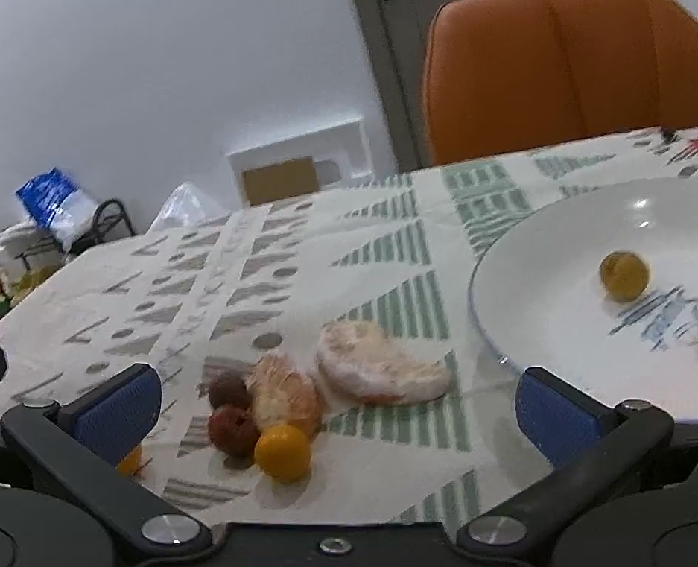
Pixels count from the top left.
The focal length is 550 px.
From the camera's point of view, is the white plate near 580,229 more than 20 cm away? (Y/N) Y
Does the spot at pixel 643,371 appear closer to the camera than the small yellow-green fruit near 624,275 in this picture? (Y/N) Y
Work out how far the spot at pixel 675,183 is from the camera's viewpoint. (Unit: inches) 11.9
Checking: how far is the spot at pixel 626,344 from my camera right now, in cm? 25.1
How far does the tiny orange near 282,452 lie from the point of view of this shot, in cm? 23.8
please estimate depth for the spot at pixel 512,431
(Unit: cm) 23.1
